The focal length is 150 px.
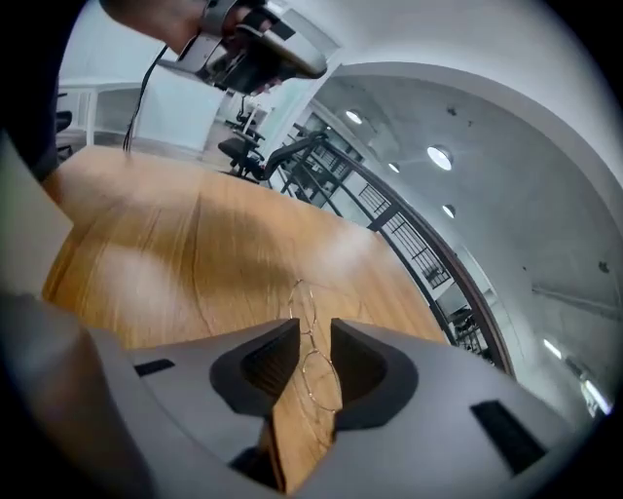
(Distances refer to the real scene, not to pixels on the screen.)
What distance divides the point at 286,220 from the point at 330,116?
5741 millimetres

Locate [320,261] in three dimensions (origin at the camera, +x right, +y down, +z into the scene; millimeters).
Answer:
(12, 25, 258)

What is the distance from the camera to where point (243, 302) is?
13.3 centimetres

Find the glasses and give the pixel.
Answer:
(302, 305)

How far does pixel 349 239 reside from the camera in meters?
0.416

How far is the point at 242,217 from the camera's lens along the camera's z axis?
208 millimetres

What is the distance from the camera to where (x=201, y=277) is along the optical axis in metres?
0.119

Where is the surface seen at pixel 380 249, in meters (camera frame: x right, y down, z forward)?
(0.259, 0.005, 0.550)

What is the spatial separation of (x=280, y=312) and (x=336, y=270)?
14.5 cm

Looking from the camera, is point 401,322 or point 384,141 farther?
point 384,141

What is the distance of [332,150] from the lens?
128.3cm

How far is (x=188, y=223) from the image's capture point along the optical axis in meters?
0.142

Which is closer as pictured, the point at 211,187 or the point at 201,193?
the point at 201,193

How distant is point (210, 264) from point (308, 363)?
0.144 m

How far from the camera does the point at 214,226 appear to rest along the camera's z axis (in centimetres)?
16.6

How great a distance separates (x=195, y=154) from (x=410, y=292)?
2.655 m

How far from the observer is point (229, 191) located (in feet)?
0.741

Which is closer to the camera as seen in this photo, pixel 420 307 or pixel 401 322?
pixel 401 322
